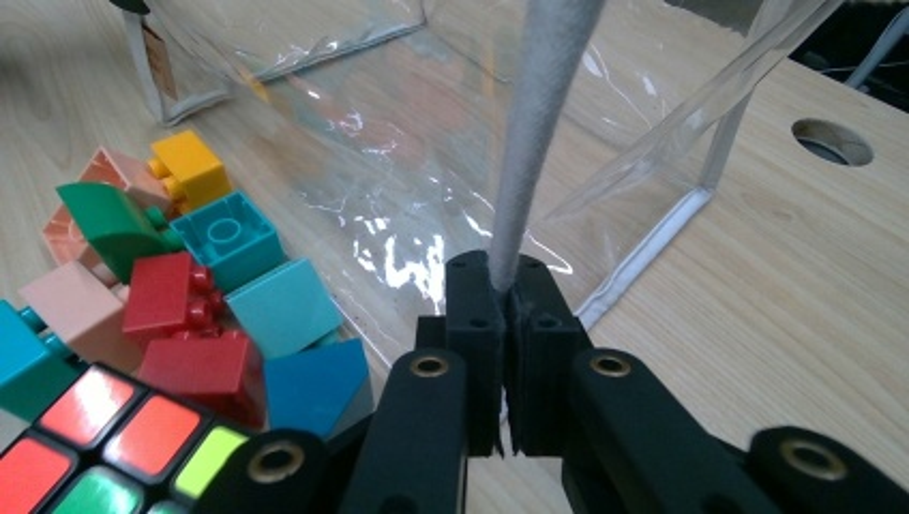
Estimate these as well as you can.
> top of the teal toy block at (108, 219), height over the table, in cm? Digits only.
4.9
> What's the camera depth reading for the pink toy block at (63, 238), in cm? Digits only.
18.3
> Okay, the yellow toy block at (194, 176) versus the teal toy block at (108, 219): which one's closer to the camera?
teal toy block
